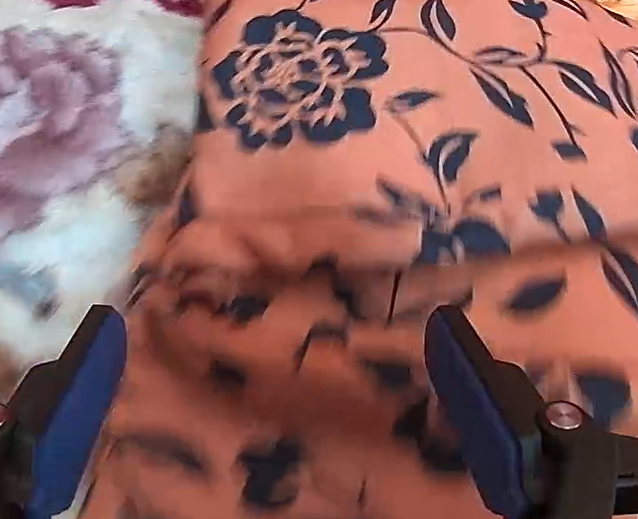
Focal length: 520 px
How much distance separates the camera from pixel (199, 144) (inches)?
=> Around 7.0 inches.
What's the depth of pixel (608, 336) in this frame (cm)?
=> Its depth is about 12.9 centimeters.
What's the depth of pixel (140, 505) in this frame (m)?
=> I'd say 0.125 meters.
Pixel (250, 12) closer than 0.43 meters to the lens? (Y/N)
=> Y
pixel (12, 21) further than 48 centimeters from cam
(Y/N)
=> N
